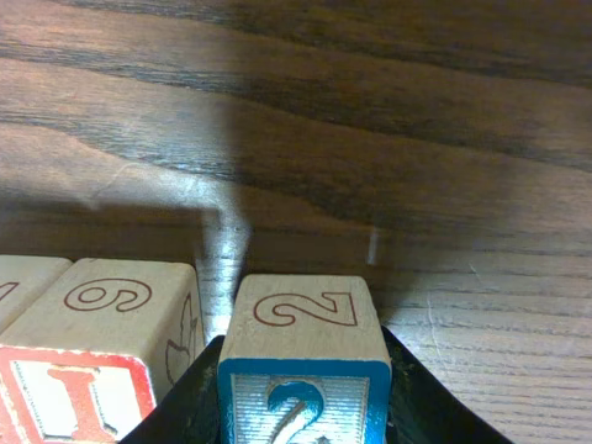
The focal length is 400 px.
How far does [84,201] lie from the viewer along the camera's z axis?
0.091m

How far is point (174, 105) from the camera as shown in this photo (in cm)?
8.0

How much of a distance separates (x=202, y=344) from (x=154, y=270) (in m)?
0.024

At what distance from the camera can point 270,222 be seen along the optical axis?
9.0 centimetres

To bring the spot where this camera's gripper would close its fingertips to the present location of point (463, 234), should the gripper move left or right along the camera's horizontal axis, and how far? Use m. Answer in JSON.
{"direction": "right", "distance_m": 0.038}

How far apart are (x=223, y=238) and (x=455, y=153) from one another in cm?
5.3

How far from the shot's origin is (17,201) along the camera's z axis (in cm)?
9.2

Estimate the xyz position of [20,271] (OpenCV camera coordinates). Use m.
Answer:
(-0.064, 0.012, 0.091)

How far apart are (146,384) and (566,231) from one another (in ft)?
0.297

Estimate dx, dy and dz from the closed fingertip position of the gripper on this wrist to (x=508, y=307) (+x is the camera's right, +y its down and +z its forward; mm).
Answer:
(52, -14, 0)

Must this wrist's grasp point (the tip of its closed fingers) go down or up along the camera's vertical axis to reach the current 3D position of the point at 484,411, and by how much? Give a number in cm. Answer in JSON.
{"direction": "down", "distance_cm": 1.8}

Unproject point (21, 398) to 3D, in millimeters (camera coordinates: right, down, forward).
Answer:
(-53, 34, 76)

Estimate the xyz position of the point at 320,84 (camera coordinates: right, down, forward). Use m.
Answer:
(0.005, -0.026, 0.076)

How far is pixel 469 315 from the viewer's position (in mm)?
97

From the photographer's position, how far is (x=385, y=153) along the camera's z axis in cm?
8.1

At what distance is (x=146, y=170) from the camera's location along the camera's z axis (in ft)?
0.283

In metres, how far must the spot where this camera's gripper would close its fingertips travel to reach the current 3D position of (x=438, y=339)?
0.038

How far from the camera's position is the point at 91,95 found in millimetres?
80

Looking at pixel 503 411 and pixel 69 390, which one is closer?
pixel 69 390

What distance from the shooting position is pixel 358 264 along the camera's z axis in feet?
0.305

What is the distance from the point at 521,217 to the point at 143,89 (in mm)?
82

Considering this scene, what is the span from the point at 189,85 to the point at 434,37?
0.153ft

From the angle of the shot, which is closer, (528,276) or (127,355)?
(127,355)

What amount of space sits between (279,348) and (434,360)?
5.1 cm
